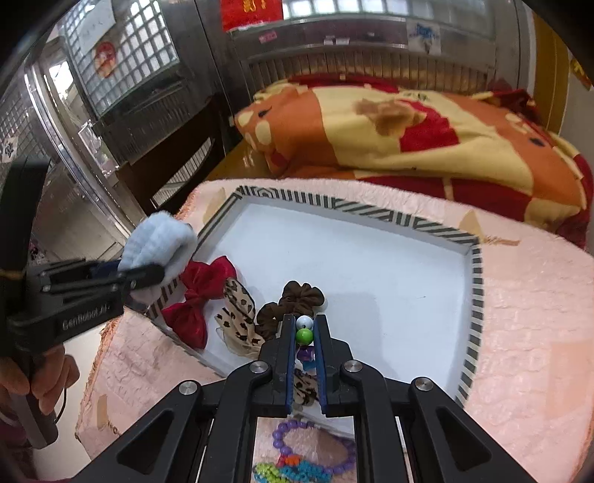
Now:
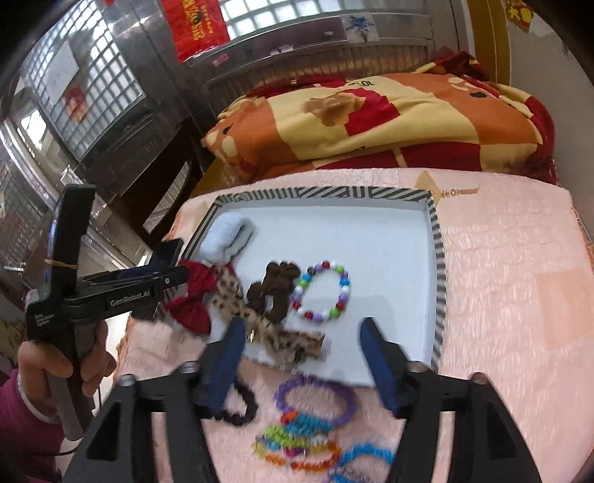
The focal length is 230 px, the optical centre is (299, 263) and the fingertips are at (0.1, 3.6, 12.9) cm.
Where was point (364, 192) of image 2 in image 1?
[408, 221]
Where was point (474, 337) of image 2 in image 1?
[486, 401]
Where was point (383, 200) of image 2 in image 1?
[426, 234]
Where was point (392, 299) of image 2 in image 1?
[420, 348]
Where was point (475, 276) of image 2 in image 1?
[500, 337]
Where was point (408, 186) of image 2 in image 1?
[455, 225]
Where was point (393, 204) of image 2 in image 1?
[435, 240]
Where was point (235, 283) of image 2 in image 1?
[248, 302]
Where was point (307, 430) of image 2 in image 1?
[304, 478]
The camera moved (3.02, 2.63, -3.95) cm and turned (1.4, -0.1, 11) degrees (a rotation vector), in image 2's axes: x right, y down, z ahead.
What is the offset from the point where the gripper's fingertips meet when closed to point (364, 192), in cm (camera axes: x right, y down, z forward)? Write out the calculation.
Match in image 1: (408, 221)
Lens distortion: too large to triangulate
Depth by eye: about 27.5 cm
Right of the camera: about 8.2 cm
Down from the camera: about -9.1 cm
Offset = (right, down, depth) - fingertips = (8.2, -9.1, 27.5) - (0.1, 3.6, 12.9) = (8.1, -12.7, 14.6) cm
Is that point where the fingertips would close? no
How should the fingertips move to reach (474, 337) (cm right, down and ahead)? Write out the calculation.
Match in image 1: (486, 401)
Lens distortion: too large to triangulate
Depth by eye: about 17.2 cm
Right of the camera: about 17.6 cm
Down from the camera: about 7.5 cm
Offset = (right, down, depth) - fingertips = (17.6, 7.5, 17.2) - (0.1, 3.6, 12.9) = (17.5, 3.9, 4.3) cm
Is that point where the fingertips would close? no
